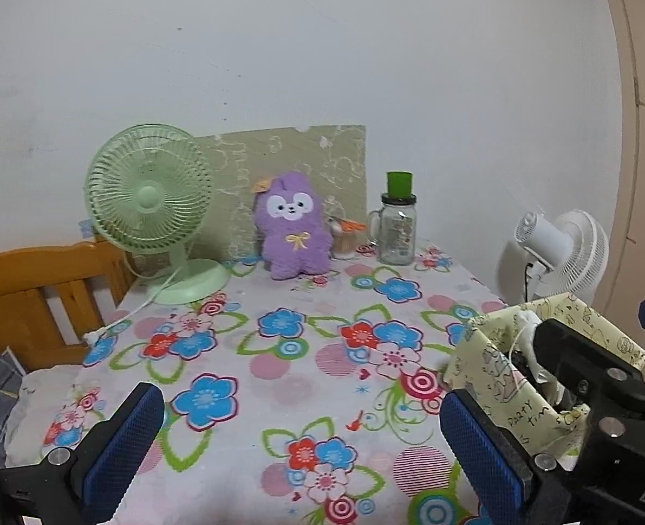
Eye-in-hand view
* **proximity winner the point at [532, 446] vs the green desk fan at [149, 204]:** point at [532, 446]
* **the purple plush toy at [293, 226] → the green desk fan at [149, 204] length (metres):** 0.271
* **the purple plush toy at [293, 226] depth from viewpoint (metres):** 0.627
